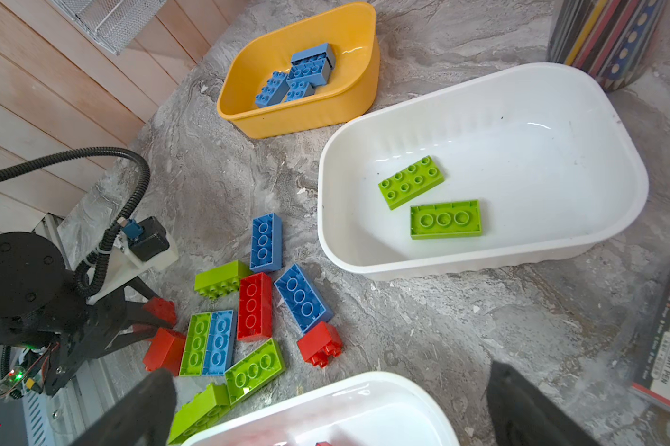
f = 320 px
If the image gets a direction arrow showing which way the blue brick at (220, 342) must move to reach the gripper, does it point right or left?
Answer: right
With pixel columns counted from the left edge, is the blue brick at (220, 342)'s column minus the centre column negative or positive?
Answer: negative
